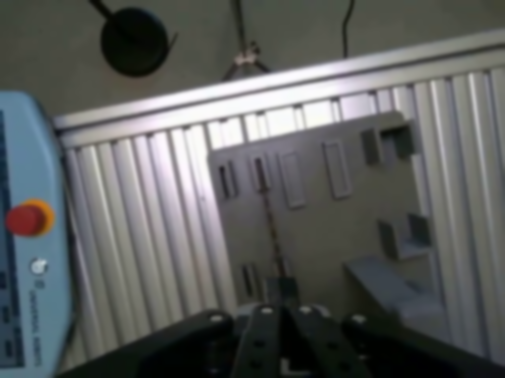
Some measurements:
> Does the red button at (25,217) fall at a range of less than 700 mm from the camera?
yes
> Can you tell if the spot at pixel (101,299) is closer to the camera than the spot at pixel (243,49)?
yes
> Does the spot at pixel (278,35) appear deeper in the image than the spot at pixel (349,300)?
yes
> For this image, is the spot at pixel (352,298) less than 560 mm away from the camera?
yes
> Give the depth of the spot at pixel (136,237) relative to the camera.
roughly 336 mm
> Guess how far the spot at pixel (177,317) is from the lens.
roughly 335 mm
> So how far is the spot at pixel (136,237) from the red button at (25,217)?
roughly 101 mm
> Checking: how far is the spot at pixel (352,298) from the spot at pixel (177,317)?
roughly 189 mm
